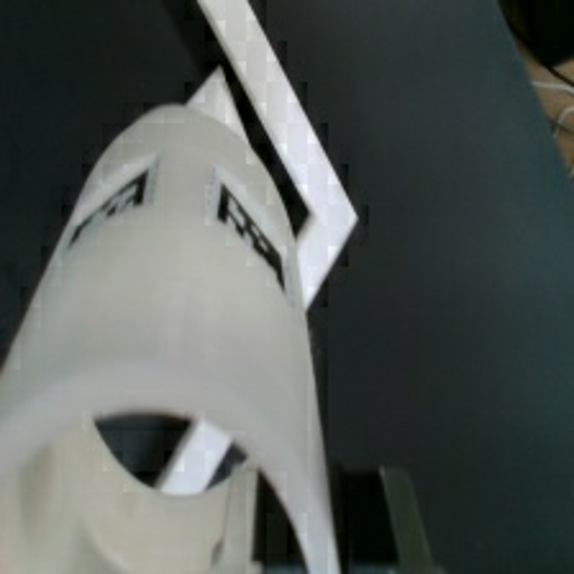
**I'd like the distance from the camera to the spot at pixel x=483, y=454. Give it in inches.**
12.8 inches

**Would you say the spot at pixel x=424, y=331 or the spot at pixel x=324, y=183 is farther from the camera?**
The spot at pixel x=424, y=331

**I'd like to know which is nearer the camera: the spot at pixel x=114, y=67 or the spot at pixel x=513, y=434.**
The spot at pixel x=114, y=67

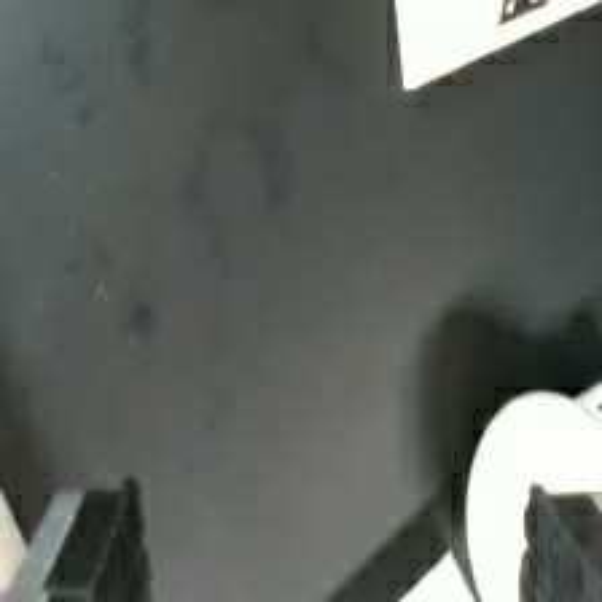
**I'd like the distance from the camera to the spot at pixel x=318, y=33. Give it in inches.**
6.3 inches

**Would you say the spot at pixel x=490, y=291 or the spot at pixel x=4, y=253 is farther from the camera?**
The spot at pixel x=490, y=291

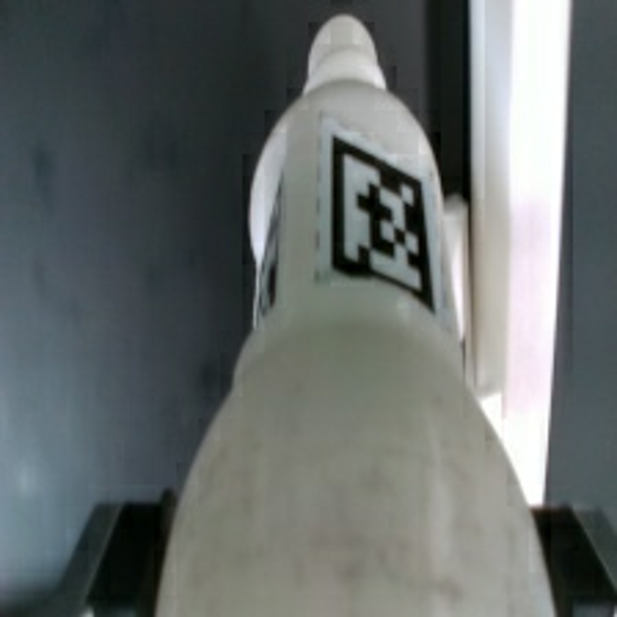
**I'd like the distance from the camera to the spot at pixel x=141, y=323. Give it in inches.**
7.2 inches

**Would you say the spot at pixel x=84, y=400 or the spot at pixel x=527, y=183 is farther from the camera?**
The spot at pixel x=84, y=400

